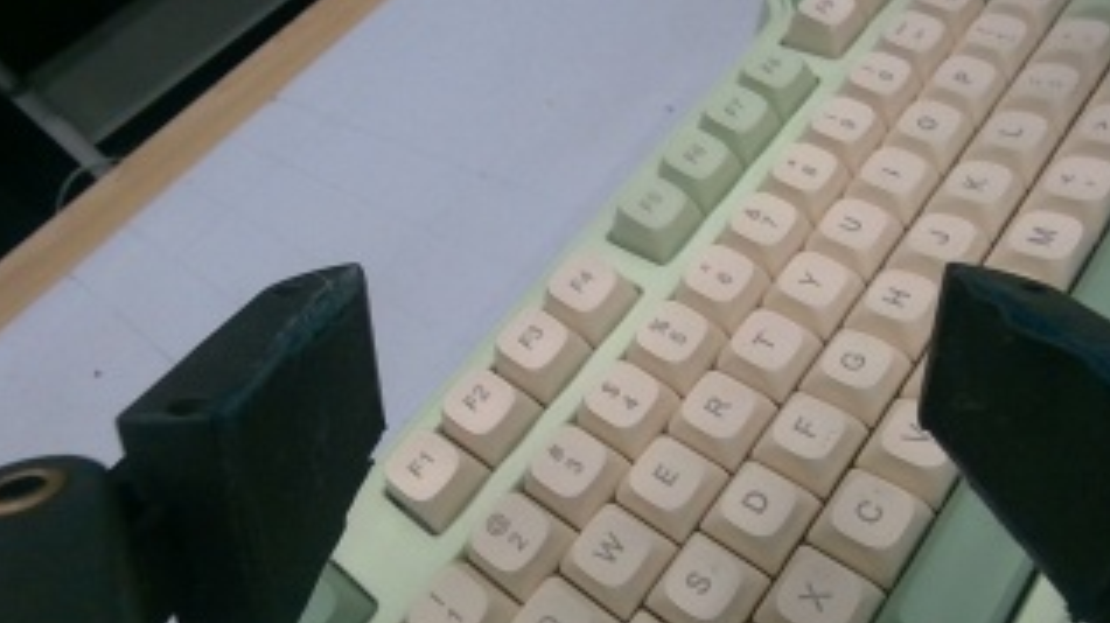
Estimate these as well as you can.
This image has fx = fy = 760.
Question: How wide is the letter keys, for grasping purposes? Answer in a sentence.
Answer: The breadth of the letter keys is about 1.6 centimetres.

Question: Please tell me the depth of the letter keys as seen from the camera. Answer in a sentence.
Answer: The distance from the camera to the letter keys comes out to 15.6 centimetres.

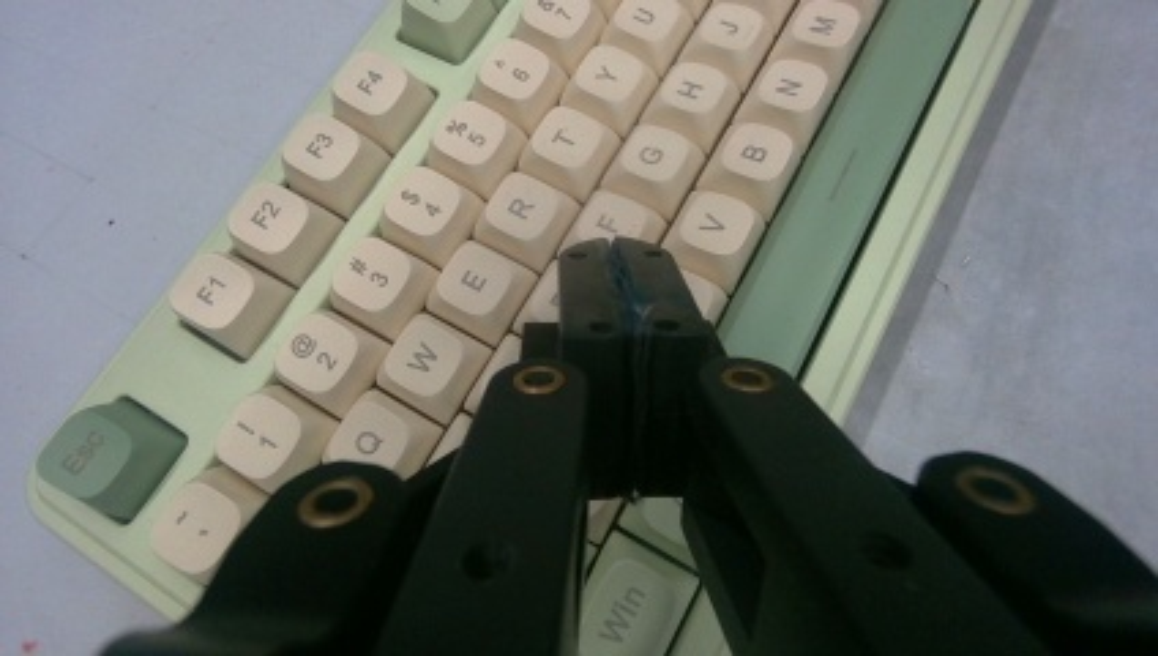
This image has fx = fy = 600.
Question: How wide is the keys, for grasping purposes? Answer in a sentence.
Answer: The breadth of the keys is about 1.6 centimetres.

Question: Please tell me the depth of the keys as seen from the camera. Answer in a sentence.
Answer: The distance from the camera to the keys comes out to 12.1 centimetres.

